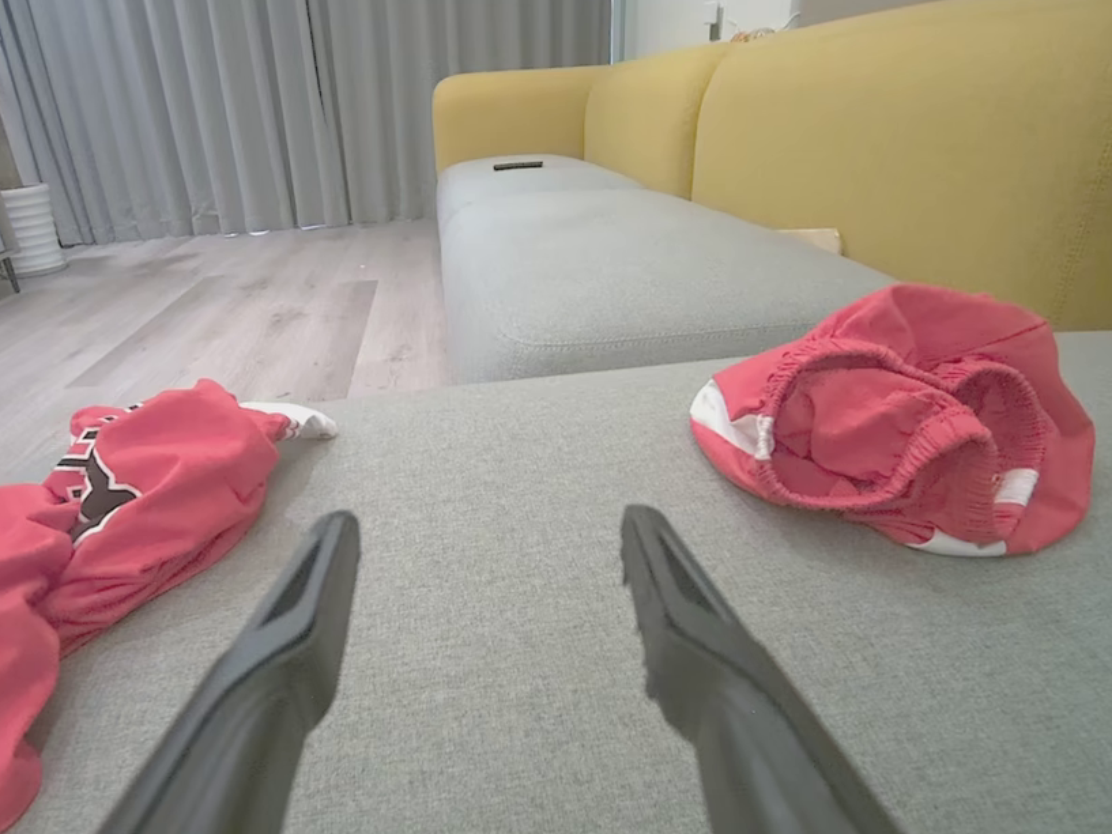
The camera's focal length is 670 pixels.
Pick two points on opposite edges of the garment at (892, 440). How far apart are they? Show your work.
True size: about 11.8 cm
Opposite edges: (877, 528), (920, 285)
Size in pixels = sqrt((920 - 877)^2 + (528 - 285)^2) = 247 px
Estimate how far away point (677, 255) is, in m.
0.909
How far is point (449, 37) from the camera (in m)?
3.360
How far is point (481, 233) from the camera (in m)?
1.249
